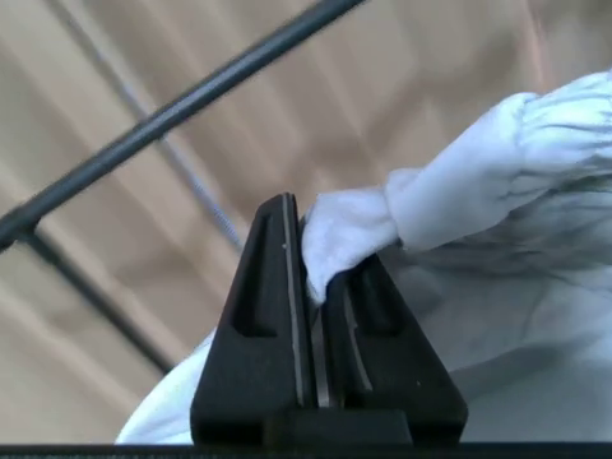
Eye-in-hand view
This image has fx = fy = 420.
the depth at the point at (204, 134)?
56.4cm
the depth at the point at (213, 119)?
55.5cm
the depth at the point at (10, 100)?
50.8cm
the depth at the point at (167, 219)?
62.9cm
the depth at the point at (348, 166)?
64.0cm
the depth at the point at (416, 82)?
56.7cm
